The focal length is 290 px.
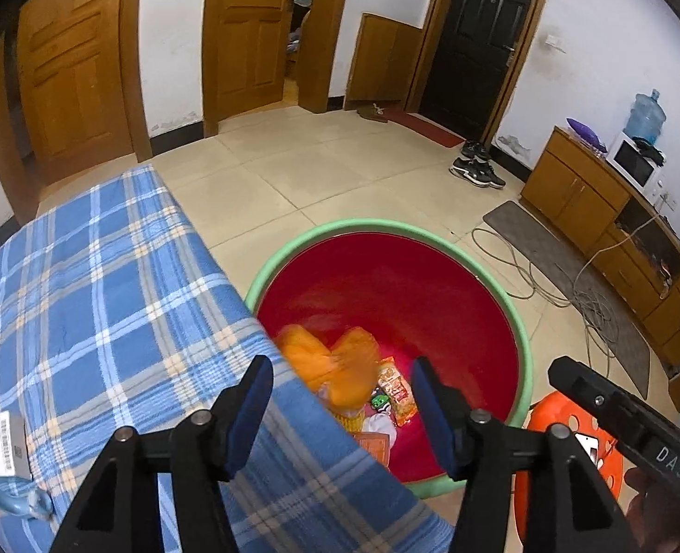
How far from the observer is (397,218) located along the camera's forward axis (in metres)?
1.197

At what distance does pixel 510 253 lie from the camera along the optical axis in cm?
117.7

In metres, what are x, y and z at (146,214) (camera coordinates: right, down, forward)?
(-0.188, -0.062, 0.226)

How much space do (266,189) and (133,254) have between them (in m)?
1.090

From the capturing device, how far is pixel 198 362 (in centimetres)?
15.2

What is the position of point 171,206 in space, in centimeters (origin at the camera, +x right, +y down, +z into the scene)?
(-16.5, -7.0, 24.0)

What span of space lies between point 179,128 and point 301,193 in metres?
0.951

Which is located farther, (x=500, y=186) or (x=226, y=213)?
(x=500, y=186)

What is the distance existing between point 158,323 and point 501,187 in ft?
6.605

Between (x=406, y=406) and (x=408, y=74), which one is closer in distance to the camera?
(x=406, y=406)

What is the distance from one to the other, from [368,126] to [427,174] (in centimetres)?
72.2

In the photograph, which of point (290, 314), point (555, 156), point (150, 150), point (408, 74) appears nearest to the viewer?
point (290, 314)

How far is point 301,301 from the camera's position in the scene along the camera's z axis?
0.296 m

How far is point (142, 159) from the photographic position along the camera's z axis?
1.305 metres

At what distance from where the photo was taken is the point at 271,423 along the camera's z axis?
0.451ft

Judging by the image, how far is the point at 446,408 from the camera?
78 millimetres

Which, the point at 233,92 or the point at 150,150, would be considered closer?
the point at 150,150

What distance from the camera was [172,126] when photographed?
51.25 inches

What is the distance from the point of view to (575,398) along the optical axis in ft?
0.324

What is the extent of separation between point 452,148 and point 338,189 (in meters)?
1.223

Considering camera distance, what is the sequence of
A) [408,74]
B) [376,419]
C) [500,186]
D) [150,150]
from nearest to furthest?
[376,419], [150,150], [500,186], [408,74]

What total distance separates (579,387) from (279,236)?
1015 millimetres

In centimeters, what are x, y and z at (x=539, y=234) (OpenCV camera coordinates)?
(115.0, -25.3, 134.3)
